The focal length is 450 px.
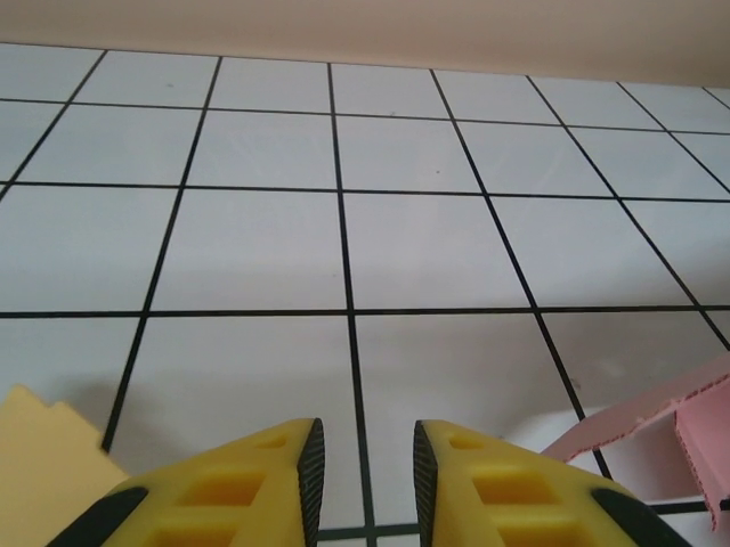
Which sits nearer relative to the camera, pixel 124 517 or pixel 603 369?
pixel 124 517

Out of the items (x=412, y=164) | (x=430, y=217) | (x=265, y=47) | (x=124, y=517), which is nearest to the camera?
(x=124, y=517)

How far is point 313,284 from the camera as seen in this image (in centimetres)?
23.8

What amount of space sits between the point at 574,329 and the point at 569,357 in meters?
0.019

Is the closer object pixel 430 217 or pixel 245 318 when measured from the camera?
pixel 245 318

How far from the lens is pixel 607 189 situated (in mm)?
327

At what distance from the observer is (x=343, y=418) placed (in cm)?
19.0

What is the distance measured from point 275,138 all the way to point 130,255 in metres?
0.141

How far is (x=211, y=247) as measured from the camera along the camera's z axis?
0.249 metres

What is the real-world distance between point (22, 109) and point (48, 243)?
6.01 inches

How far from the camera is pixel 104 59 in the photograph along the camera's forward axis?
0.388 m

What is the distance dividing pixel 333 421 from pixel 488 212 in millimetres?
176

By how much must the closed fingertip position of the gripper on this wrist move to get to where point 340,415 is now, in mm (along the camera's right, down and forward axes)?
(-11, 25, 97)

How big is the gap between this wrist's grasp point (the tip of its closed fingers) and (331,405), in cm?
10.3

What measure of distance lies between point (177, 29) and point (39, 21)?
0.399 ft

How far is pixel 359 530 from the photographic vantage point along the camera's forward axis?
0.162 m

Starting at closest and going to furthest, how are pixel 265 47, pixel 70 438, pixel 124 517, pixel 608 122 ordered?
pixel 124 517, pixel 70 438, pixel 608 122, pixel 265 47

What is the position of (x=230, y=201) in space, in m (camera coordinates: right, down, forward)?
(-0.081, -0.046, 0.277)

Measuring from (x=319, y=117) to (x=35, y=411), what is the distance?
28.2 cm

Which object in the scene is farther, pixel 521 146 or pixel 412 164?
pixel 521 146

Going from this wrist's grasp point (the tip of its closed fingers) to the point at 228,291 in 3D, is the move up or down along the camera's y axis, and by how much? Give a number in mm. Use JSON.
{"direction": "up", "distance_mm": 26}

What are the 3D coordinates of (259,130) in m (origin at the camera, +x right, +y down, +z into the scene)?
(-0.077, -0.109, 0.335)

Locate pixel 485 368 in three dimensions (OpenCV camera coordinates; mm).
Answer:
(58, 44, 213)

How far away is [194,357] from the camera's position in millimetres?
202

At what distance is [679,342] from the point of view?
236 mm

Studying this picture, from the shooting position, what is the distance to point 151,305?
0.718 feet

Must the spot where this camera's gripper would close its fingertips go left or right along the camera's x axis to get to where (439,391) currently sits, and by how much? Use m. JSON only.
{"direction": "right", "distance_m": 0.033}
